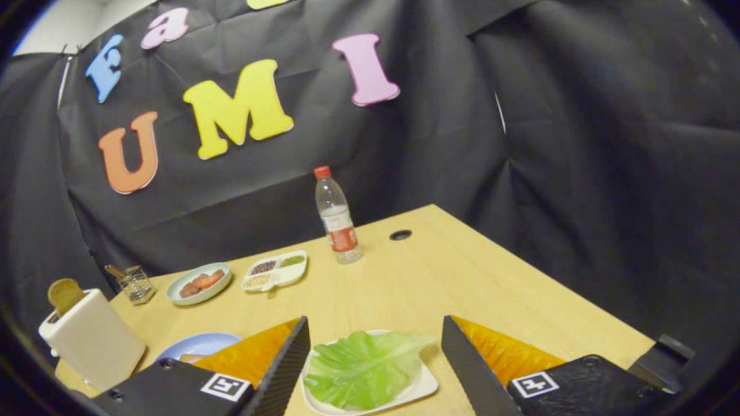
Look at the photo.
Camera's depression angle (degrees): 15
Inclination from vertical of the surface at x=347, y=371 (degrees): 88
